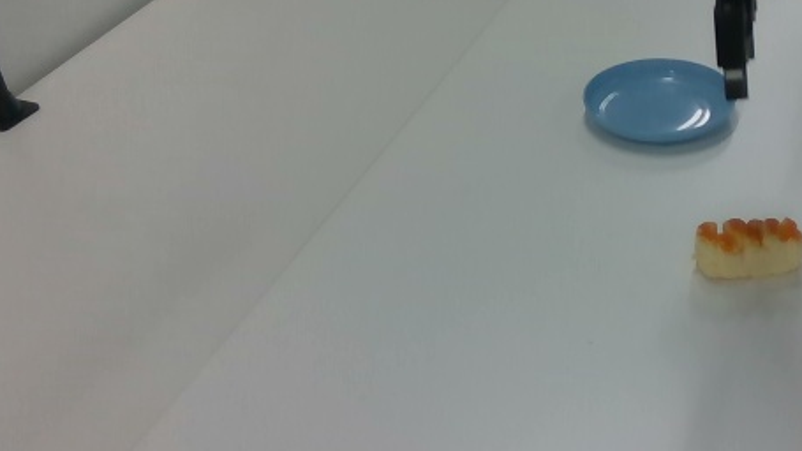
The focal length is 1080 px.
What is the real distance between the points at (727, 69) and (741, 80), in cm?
1.7
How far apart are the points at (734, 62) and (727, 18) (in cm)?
4.3
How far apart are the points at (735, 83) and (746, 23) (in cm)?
5.7
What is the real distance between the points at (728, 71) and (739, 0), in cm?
6.7
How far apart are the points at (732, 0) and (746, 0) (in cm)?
3.0
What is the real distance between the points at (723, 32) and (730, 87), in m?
0.065
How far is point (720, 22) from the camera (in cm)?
99.2
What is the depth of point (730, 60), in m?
1.006
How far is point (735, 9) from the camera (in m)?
0.984
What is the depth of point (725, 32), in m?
0.995
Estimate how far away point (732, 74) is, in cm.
103.4
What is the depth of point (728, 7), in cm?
98.6
